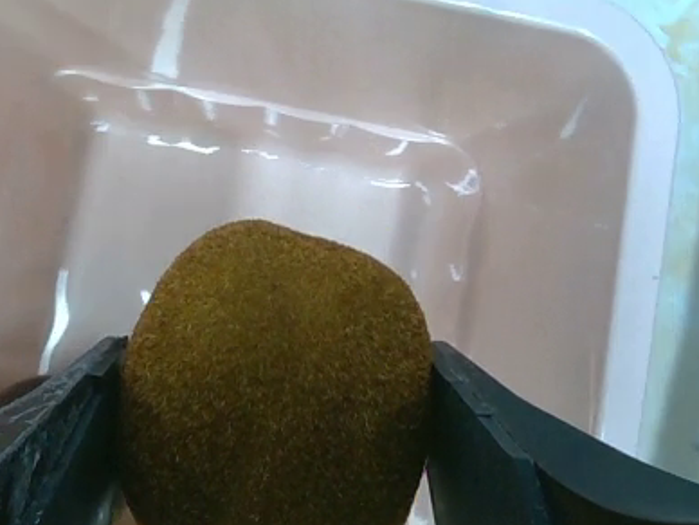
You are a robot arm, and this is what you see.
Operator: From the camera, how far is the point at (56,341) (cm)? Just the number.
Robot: 29.6
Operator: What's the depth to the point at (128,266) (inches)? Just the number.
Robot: 11.9
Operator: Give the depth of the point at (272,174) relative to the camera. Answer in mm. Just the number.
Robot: 310
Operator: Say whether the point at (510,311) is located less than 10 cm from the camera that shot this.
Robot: Nope
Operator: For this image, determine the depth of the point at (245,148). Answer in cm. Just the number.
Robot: 30.9
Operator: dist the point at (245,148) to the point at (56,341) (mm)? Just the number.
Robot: 117
